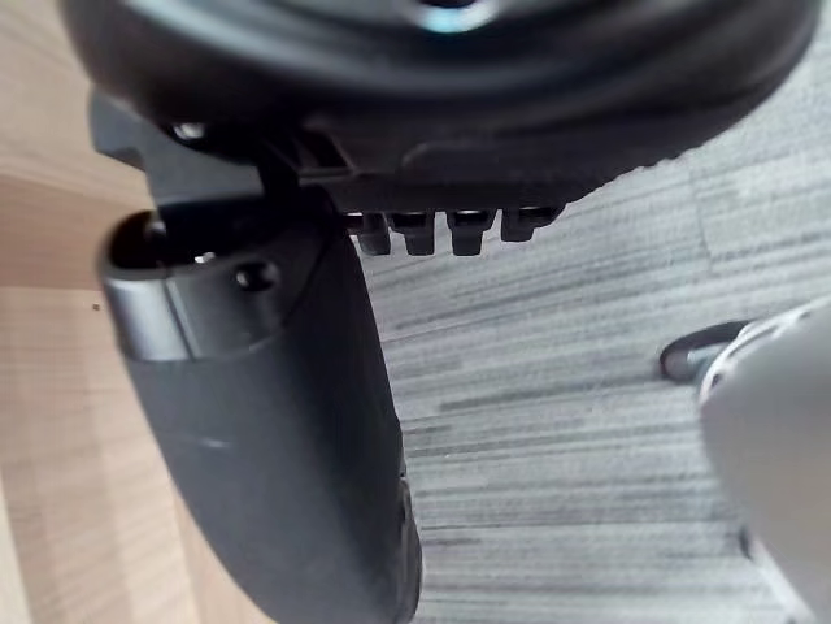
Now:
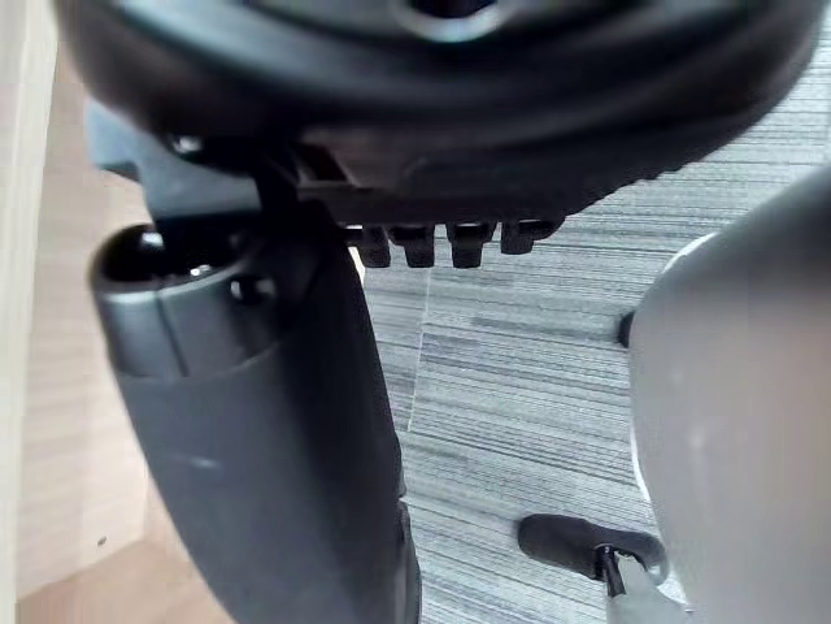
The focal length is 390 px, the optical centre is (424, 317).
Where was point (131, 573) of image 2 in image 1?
out of view
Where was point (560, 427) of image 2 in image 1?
[555, 483]
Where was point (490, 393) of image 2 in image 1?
[481, 469]
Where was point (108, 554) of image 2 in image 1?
out of view
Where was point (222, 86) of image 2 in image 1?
on the gripper
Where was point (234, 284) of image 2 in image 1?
on the gripper
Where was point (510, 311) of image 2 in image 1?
[472, 386]
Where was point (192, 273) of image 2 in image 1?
on the gripper
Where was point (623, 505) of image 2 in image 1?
[639, 542]
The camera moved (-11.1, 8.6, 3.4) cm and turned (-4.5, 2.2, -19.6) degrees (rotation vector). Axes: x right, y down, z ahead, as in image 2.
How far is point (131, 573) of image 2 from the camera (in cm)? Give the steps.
Same point in image 1: out of view, so can't triangulate
Estimated depth ≈ 60.1 cm
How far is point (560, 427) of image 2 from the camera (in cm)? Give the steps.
Same point in image 1: (555, 483)
Lens distortion: small
Corrected for the turn = (555, 483) rotated by (4.5, -2.2, 19.6) degrees = (480, 477)
Disparity in x = 480 - 560 = -80 px
Pixels from centre = 480 - 424 = 56 px
Depth = (focal length × move right - pixels from centre × move ahead) / disparity = (390 × (-11.1) - 56 × 3.4) / (-80) = (-4329 - 190.4) / (-80) = -4519.4 / (-80) = 56.5 cm
